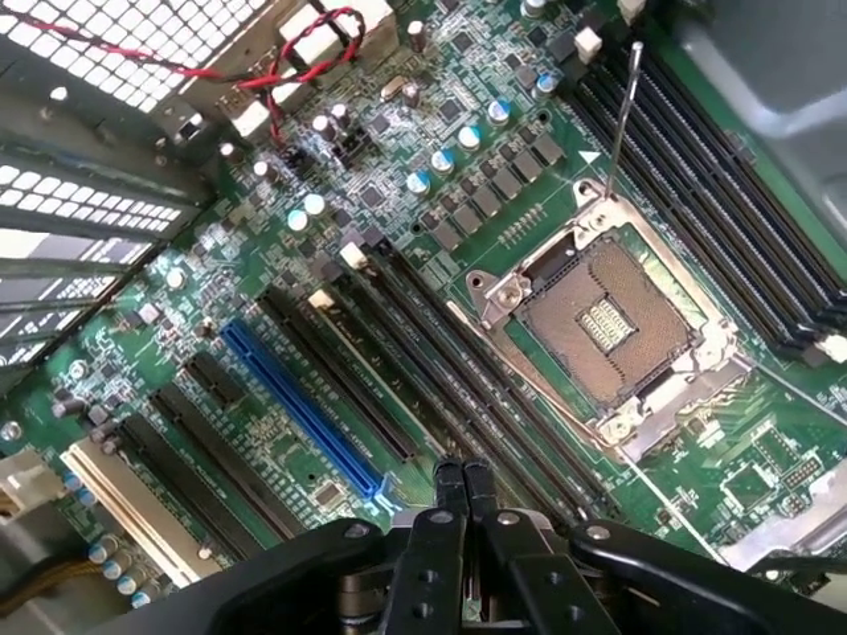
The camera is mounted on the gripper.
Operator: Suppose the green motherboard near (x=743, y=457) moved straight down the image without any sideways drift. Would it end up in the left half of the frame?
Robot: no
Operator: Which side of the image has the square processor socket in it, right or left?
Robot: right
Operator: Pulling the green motherboard near (x=743, y=457) to centre it in the picture: is the leading edge its right or left side?
Robot: left
